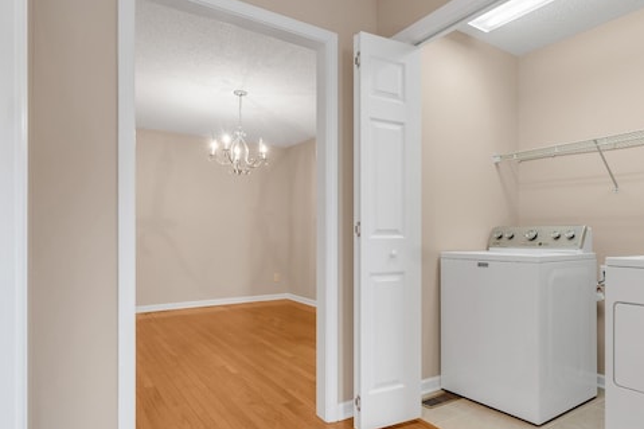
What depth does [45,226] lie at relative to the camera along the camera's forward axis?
164 cm

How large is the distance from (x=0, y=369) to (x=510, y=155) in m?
3.06

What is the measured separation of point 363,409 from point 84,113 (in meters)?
1.88

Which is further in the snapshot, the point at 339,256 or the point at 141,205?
the point at 141,205

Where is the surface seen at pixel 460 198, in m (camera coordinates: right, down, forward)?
(1.04, -0.12, 2.89)

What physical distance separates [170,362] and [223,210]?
10.5 ft

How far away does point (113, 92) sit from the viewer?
5.81 ft

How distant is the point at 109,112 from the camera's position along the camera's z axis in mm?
1764

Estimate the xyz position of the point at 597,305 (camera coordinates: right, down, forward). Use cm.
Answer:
(192, 64, 259)

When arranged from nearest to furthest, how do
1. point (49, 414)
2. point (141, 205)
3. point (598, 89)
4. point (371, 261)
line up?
point (49, 414)
point (371, 261)
point (598, 89)
point (141, 205)

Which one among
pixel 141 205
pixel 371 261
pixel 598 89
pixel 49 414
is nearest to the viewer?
pixel 49 414

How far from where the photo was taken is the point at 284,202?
6766mm

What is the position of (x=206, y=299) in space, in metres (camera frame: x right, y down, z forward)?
(-1.70, 1.27, 6.14)

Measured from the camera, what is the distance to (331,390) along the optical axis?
2.23 meters

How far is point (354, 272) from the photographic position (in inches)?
88.7

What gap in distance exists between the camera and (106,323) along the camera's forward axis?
1718 mm

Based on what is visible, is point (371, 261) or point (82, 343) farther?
point (371, 261)

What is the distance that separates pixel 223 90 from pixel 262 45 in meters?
1.13

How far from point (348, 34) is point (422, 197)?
1.14m

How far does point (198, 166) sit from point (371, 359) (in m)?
4.79

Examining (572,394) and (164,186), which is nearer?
(572,394)

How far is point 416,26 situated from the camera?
219 centimetres

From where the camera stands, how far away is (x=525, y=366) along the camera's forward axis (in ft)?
7.00
